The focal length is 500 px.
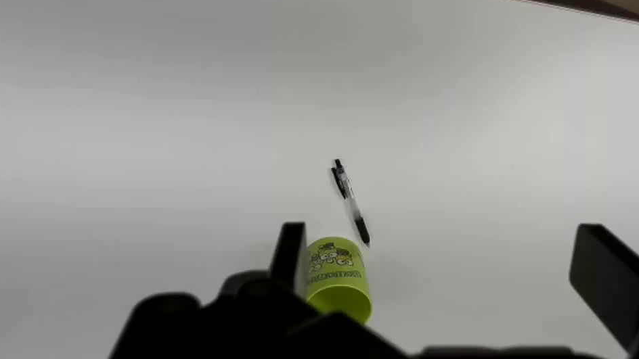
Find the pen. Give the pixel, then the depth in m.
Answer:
(349, 200), 0.628 m

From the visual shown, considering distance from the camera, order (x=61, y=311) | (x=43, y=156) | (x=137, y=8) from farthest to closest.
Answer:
1. (x=61, y=311)
2. (x=43, y=156)
3. (x=137, y=8)

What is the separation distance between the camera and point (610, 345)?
0.816 metres

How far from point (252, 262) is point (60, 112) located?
0.291 m

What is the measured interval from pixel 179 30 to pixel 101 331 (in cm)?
45.3

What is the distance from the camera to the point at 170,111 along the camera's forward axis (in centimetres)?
56.2

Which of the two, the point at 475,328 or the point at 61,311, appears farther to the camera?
the point at 475,328

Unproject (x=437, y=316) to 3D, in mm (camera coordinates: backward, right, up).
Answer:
(-753, 182, -212)

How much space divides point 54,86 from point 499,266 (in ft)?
1.994

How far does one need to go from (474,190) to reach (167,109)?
1.277ft

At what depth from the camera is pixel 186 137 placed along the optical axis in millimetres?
578

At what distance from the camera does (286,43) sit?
0.530 metres

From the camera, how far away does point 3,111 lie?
55.2cm

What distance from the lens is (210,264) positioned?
673mm

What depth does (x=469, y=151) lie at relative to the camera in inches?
23.90

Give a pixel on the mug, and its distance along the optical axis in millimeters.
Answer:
(338, 268), 605 millimeters

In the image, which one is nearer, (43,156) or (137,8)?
(137,8)

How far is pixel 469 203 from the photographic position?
2.124ft

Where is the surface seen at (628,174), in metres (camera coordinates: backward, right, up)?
(-0.638, 0.412, 0.007)
